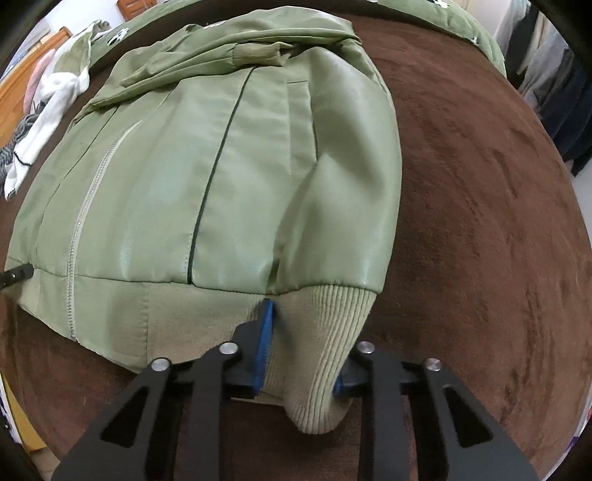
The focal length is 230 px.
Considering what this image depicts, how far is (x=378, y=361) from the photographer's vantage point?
71mm

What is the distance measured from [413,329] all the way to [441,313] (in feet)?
0.070

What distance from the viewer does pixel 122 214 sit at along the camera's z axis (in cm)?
13.0

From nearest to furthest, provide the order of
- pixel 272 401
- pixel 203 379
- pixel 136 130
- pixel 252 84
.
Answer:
pixel 203 379, pixel 272 401, pixel 136 130, pixel 252 84

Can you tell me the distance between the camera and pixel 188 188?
0.141 metres

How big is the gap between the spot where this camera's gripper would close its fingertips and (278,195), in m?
0.071

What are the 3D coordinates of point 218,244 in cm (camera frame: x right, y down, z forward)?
(-4.4, -0.1, 12.6)

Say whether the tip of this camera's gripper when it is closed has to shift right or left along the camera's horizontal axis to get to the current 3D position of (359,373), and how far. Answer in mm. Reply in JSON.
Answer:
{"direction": "right", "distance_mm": 23}

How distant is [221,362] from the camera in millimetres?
70

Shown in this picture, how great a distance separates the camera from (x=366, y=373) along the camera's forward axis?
72 millimetres

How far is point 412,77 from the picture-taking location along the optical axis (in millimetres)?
212

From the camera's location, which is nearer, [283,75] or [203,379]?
[203,379]

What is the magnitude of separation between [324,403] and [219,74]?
336 millimetres

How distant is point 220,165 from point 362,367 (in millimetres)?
151

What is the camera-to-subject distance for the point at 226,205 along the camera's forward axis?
13.7 centimetres

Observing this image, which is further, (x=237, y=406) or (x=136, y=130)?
(x=136, y=130)

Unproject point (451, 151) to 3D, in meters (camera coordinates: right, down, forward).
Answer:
(0.148, -0.090, 0.163)

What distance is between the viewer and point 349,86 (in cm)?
15.2

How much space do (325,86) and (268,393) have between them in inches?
9.36

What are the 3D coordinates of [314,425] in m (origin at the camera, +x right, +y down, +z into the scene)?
(0.008, 0.073, 0.072)

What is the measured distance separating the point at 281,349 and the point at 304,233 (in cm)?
5.9

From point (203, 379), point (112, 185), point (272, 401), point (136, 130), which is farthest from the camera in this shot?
point (136, 130)

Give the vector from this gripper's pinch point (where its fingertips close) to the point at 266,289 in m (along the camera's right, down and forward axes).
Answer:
(-0.016, -0.014, -0.009)

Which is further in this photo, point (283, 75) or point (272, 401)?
point (283, 75)

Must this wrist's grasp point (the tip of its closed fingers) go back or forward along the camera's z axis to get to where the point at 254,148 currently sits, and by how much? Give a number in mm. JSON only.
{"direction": "forward", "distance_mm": 29}

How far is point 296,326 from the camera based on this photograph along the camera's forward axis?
0.098 metres

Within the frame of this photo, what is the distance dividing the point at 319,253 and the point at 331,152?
73 millimetres
